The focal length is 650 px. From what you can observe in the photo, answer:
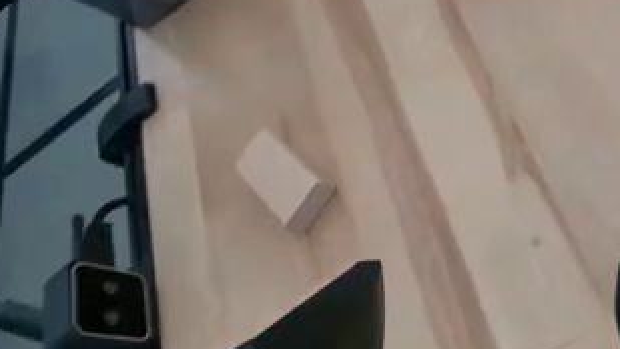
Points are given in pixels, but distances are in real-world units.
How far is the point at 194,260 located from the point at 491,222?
186 mm

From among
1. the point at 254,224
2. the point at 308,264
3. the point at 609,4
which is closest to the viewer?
the point at 609,4

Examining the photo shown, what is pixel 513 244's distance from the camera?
0.843 feet

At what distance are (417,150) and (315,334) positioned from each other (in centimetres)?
23.8

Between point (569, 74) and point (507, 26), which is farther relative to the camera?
point (507, 26)

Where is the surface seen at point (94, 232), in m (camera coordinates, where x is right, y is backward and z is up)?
(-0.122, -0.403, -0.034)

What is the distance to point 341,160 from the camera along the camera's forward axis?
338mm

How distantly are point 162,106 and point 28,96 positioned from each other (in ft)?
6.74

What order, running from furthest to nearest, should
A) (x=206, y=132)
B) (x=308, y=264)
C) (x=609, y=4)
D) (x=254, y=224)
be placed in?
(x=206, y=132)
(x=254, y=224)
(x=308, y=264)
(x=609, y=4)

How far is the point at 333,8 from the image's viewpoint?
15.18 inches

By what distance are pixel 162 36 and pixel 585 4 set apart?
0.32m

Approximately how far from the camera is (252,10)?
437 millimetres

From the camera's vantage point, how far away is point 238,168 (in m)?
0.36

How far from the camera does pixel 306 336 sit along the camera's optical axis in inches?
3.02

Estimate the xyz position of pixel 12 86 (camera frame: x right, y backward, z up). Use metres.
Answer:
(-1.002, -2.445, 0.303)

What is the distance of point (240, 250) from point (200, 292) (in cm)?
3.4

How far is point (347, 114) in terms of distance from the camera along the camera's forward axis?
34.7 cm

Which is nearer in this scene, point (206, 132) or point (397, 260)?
point (397, 260)

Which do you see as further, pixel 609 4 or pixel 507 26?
pixel 507 26

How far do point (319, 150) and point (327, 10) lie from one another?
0.302ft

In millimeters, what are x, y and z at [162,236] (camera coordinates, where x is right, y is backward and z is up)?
(-86, -414, -37)

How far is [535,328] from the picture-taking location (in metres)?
0.24

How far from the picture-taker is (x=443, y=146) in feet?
0.98
